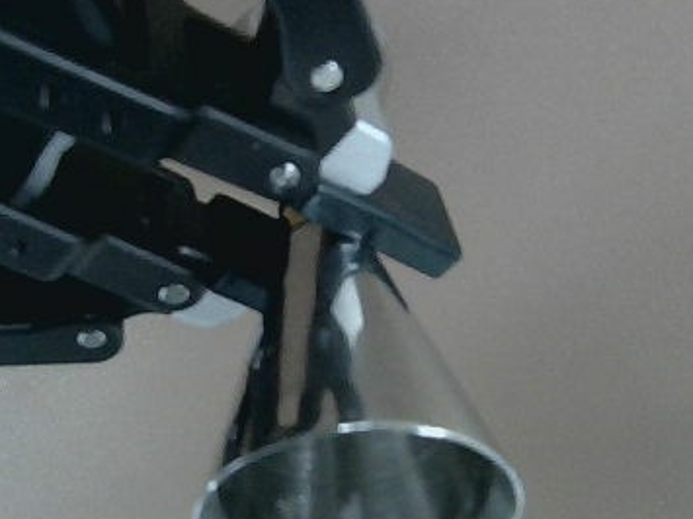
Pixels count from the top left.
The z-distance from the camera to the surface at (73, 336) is 15.3 centimetres.
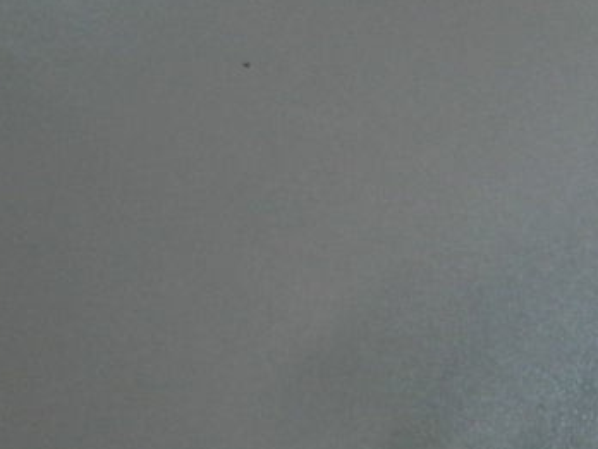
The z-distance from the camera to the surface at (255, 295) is 20.8 centimetres.
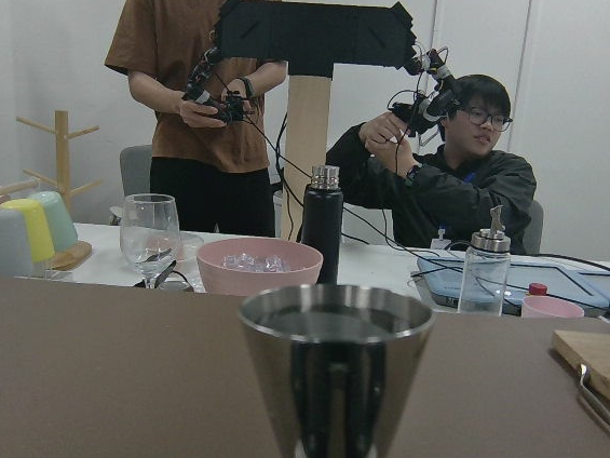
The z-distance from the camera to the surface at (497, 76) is 241.3 centimetres.
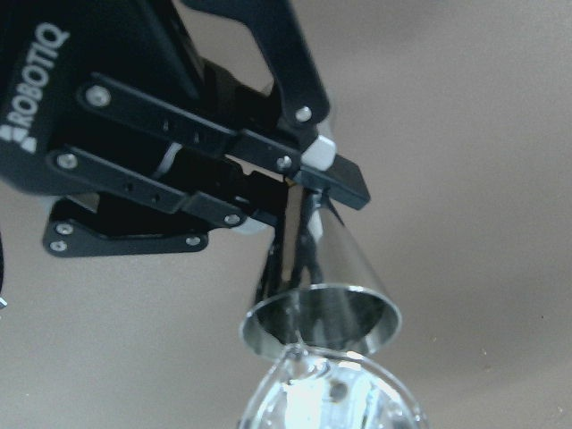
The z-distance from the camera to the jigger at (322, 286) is 10.0 centimetres.
